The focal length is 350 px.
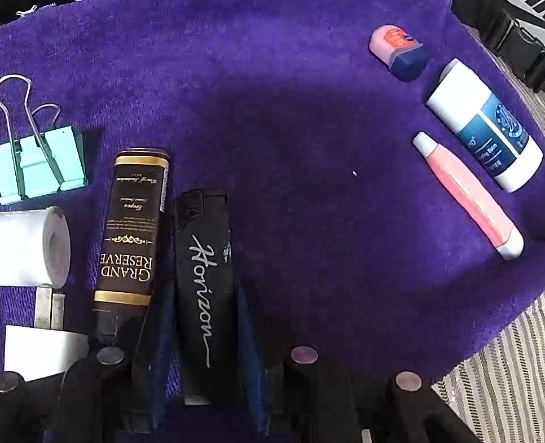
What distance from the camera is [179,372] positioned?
10.9 centimetres

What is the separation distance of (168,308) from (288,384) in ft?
0.149

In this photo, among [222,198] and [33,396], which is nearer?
[33,396]

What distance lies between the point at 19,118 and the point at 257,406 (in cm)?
16.5

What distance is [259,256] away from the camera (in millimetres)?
137

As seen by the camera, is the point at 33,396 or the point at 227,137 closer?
the point at 33,396

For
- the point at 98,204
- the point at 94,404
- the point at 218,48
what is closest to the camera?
the point at 94,404

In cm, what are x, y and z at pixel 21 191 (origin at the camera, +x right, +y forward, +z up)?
(-10.5, 11.7, 1.2)

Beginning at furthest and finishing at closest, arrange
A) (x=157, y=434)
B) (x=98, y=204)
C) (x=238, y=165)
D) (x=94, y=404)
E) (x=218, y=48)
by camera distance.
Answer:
1. (x=218, y=48)
2. (x=238, y=165)
3. (x=98, y=204)
4. (x=157, y=434)
5. (x=94, y=404)

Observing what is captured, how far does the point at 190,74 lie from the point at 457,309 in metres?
0.176

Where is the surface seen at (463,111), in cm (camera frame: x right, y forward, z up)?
(11.0, 16.6, 5.8)

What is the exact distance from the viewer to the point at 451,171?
0.540 feet

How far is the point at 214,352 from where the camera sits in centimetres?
11.1

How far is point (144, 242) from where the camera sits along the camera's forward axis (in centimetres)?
11.9

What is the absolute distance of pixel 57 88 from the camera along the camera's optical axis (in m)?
0.141

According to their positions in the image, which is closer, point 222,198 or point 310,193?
point 222,198

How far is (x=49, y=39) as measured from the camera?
12.9 cm

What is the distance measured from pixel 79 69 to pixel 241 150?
0.095 meters

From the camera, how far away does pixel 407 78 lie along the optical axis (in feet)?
0.633

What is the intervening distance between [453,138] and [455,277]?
8.6cm

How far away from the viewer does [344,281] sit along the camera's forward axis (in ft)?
0.464

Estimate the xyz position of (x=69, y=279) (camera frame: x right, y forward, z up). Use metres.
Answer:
(-0.078, 0.116, -0.024)

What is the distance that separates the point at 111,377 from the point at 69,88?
14.5cm
